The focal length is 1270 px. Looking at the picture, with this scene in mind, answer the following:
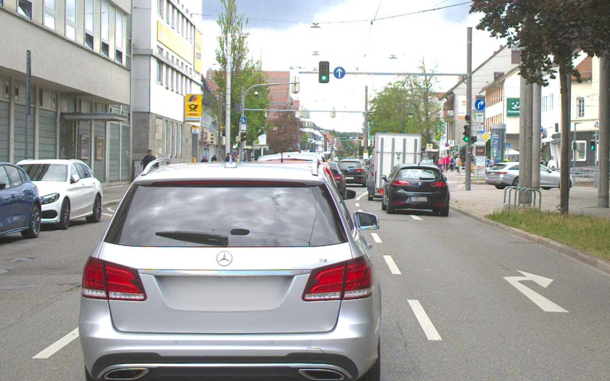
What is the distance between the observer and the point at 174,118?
224 feet

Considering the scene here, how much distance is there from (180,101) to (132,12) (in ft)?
51.4

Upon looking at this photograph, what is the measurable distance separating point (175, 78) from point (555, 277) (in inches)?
2085

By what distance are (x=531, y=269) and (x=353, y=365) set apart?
38.6 feet

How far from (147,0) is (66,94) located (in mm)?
18389

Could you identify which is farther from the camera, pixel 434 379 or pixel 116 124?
pixel 116 124

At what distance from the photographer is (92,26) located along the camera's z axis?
46.4 m

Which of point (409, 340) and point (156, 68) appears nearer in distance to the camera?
point (409, 340)

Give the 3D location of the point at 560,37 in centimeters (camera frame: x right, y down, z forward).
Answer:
(549, -328, 2721)

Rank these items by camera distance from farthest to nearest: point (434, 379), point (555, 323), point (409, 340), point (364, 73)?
point (364, 73) > point (555, 323) > point (409, 340) > point (434, 379)

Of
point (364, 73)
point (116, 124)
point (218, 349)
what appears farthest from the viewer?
point (364, 73)

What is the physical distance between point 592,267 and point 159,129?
4642cm

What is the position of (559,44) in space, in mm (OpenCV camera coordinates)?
(5448, -3111, 27163)

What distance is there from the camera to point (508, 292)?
1483 cm

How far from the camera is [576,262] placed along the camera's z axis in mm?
19839

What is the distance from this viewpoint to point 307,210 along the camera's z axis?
7475mm

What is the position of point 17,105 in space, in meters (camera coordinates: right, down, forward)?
(-8.85, -2.60, 39.16)

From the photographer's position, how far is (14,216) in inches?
852

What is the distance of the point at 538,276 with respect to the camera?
17.0 metres

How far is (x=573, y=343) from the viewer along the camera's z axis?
10.8m

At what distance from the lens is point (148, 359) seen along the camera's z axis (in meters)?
6.89

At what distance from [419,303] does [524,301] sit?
141 centimetres

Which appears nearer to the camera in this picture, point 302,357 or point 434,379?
point 302,357
